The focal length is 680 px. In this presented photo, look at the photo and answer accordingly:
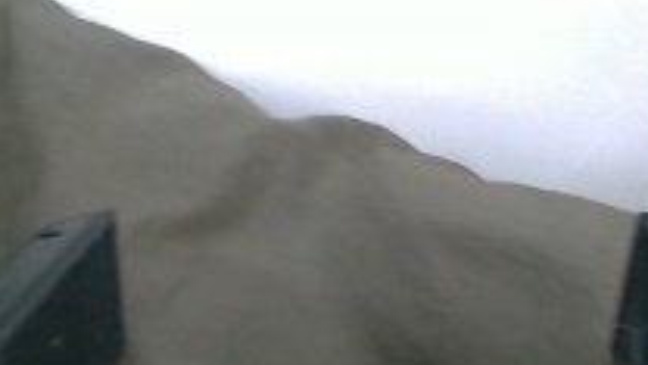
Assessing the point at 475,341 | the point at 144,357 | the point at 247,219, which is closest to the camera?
the point at 475,341

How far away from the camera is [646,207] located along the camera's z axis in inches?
6.68

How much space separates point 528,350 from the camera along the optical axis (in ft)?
0.45

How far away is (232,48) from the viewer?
0.20 metres

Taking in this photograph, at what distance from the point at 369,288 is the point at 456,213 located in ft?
0.09

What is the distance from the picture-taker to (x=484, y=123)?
0.18 metres

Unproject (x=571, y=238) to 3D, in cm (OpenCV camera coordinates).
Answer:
(5.5, 1.3, 15.3)

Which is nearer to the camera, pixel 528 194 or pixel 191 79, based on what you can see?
pixel 528 194

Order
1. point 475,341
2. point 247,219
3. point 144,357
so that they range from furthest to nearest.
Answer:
1. point 247,219
2. point 144,357
3. point 475,341

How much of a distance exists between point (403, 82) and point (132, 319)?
9.4 centimetres

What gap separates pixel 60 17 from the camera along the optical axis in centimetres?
20.3

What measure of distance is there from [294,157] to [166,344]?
63 millimetres

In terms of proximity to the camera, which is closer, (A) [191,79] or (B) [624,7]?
(B) [624,7]

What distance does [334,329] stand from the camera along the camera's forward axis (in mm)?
168

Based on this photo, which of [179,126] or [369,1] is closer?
[369,1]

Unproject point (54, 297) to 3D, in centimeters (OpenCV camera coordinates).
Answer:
(-3.0, 1.3, 7.3)

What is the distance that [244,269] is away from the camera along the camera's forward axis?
0.18 m

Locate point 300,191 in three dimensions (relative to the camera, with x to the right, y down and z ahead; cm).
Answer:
(-0.7, 0.3, 19.1)

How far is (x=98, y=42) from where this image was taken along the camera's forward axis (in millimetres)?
203

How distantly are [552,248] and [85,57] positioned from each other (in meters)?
0.14

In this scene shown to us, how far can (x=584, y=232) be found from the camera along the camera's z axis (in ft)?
0.50

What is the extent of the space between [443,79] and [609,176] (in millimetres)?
48

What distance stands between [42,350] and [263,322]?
0.341 ft
